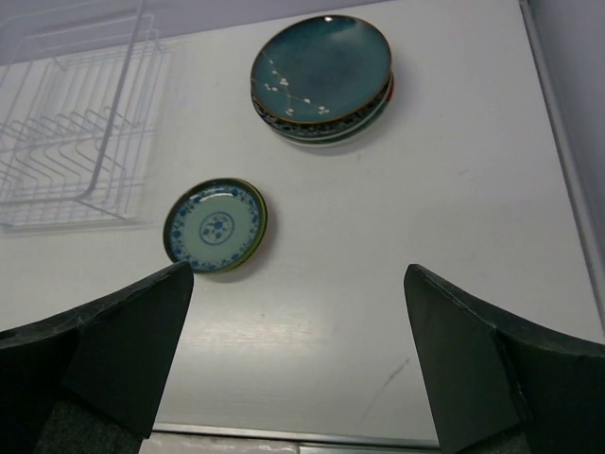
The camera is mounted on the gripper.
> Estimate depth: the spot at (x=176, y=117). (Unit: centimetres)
About 65.7 cm from the camera.
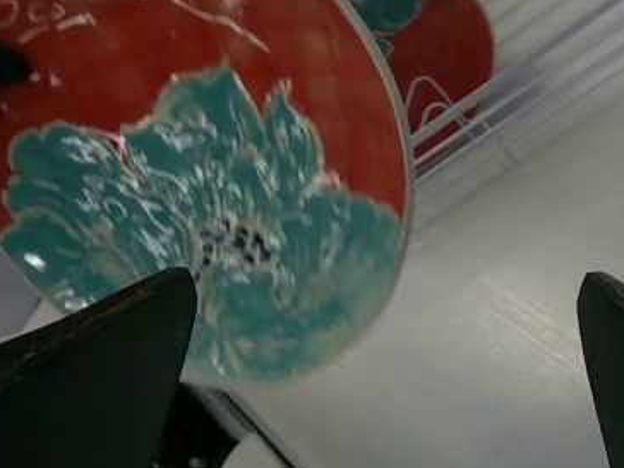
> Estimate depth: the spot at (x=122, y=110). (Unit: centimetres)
About 29.4 cm from the camera.
